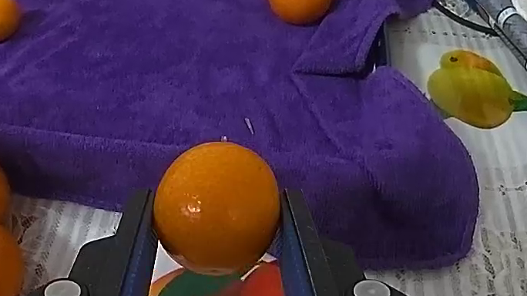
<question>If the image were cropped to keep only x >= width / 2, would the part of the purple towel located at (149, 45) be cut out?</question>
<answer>yes</answer>
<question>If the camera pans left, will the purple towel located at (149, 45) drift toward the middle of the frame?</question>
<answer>yes</answer>
